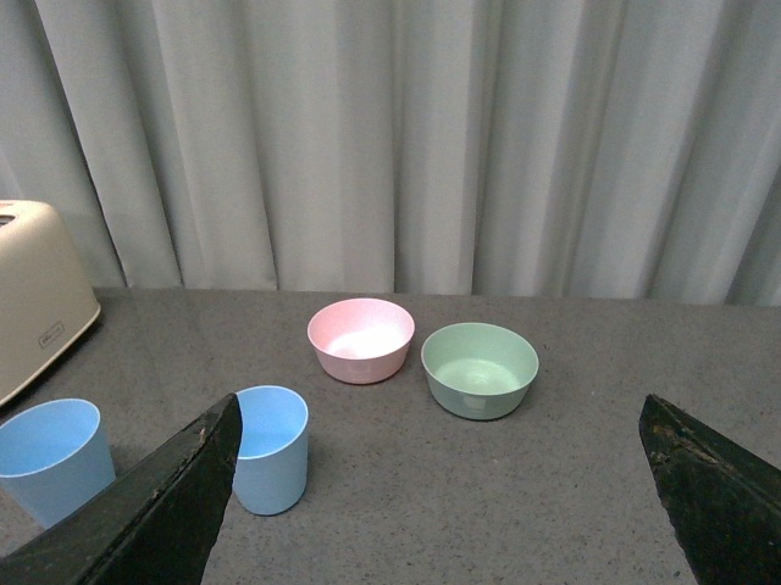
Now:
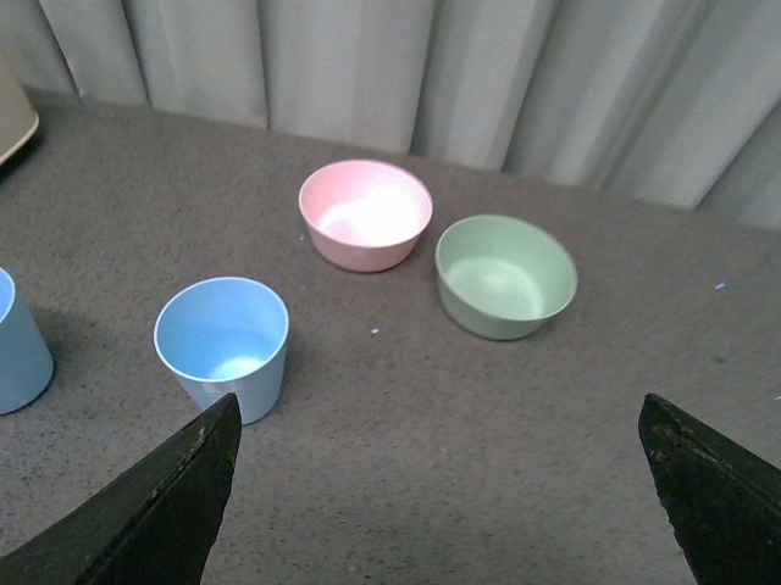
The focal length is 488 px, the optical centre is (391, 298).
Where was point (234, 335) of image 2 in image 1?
[265, 439]
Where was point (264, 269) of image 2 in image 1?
hidden
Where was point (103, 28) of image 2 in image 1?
[150, 235]
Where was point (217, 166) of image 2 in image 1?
[240, 322]
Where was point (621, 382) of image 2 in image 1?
[598, 439]
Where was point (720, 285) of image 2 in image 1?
[671, 353]
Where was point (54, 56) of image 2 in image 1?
[111, 261]
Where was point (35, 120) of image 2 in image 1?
[98, 307]
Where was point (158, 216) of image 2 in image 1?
[195, 365]
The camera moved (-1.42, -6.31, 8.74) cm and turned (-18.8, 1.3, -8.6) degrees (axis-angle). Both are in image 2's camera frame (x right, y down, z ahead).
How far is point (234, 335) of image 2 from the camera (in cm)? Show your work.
In image 1: (265, 439)
Lens distortion: small
Without the rotation = (265, 439) rotated by (18.8, -1.3, 8.6) degrees = (250, 256)
Disparity in y = 256 - 335 = -79 px
Pixels from centre = 256 - 298 = -42 px
Depth = (focal length * move down - pixels from centre * move ahead) / disparity = (488 * (-6.31) - (-42) * 8.74) / (-79) = (-3079.28 - (-367.08)) / (-79) = -2712.2 / (-79) = 34.3 cm
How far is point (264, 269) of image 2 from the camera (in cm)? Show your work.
In image 1: hidden, so can't triangulate
Depth ≈ 42.7 cm
